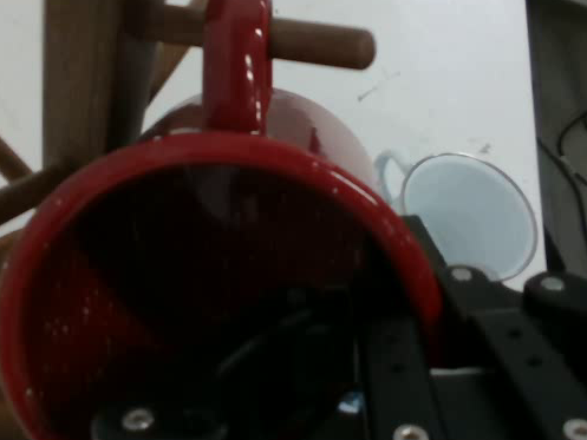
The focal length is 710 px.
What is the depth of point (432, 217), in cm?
46.3
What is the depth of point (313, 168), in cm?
13.4
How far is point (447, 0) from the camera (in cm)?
61.5
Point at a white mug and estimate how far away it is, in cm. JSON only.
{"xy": [475, 212], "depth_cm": 44.3}
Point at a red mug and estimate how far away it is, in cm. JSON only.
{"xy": [121, 250], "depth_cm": 19.7}
